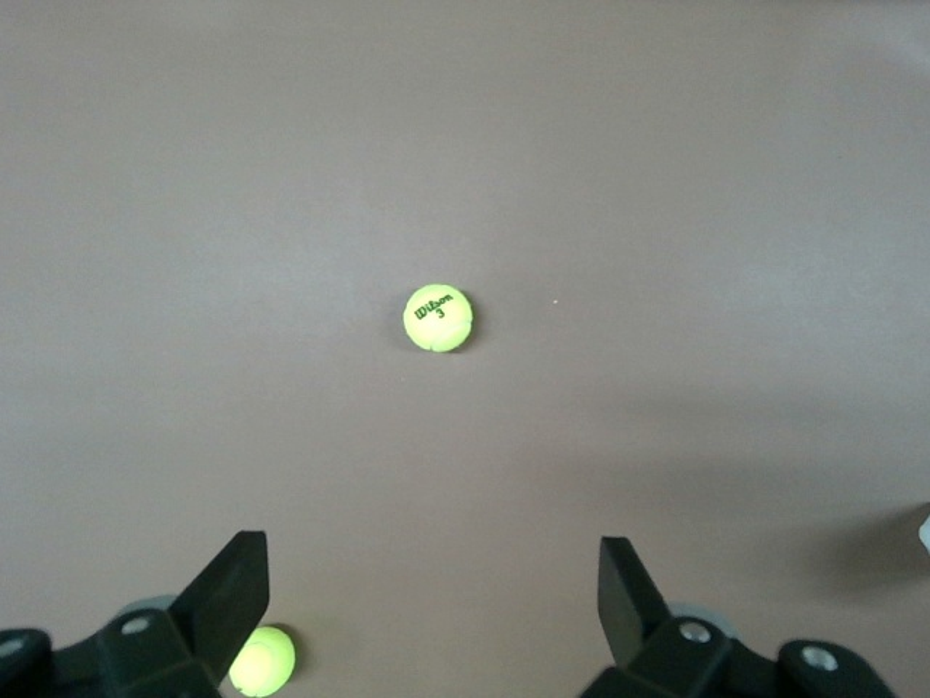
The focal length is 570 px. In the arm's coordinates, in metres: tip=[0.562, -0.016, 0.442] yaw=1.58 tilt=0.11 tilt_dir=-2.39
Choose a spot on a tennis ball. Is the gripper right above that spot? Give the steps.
Tennis ball: at (438, 313)
Where the gripper would land: (493, 410)
Gap right in the image ≈ -0.049 m
Gap up in the image ≈ 0.101 m
Image right, in the arm's axes = (cos(yaw), sin(yaw)) = (cos(1.58), sin(1.58)) = (-0.009, 1.000)
Image up, in the arm's axes = (-sin(yaw), cos(yaw)) = (-1.000, -0.009)
Move = gap right * image right + gap up * image up = -0.049 * (-0.009, 1.000) + 0.101 * (-1.000, -0.009) = (-0.101, -0.050) m
Goal = tip + move = (0.562, -0.016) + (-0.101, -0.050) = (0.461, -0.066) m
Distance to move = sqrt((-0.101)^2 + (-0.050)^2) = 0.113 m
Lined up (within 0.02 m)? 0.113 >= 0.02, so no
